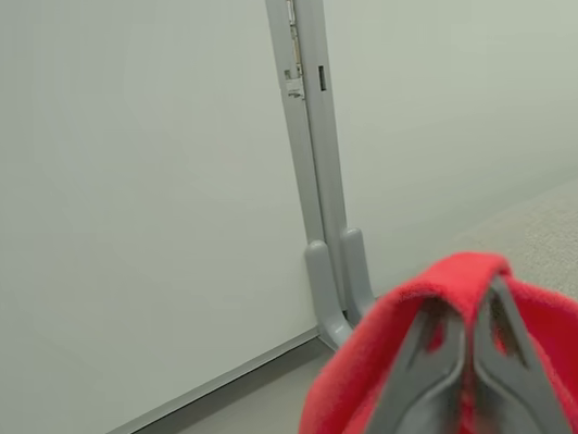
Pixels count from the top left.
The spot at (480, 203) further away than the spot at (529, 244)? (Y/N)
Y.
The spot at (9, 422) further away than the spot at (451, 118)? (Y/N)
N.
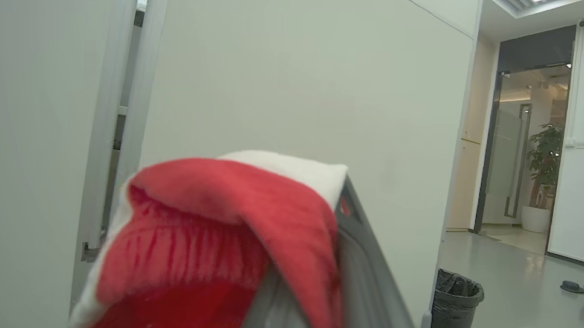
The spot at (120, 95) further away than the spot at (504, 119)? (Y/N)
N.
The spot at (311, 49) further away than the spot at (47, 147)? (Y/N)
Y.
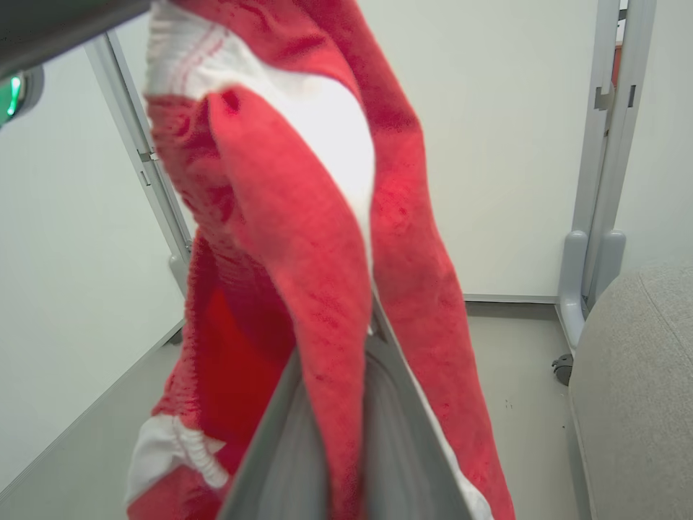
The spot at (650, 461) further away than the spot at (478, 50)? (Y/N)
N.
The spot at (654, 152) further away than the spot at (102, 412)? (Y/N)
N.
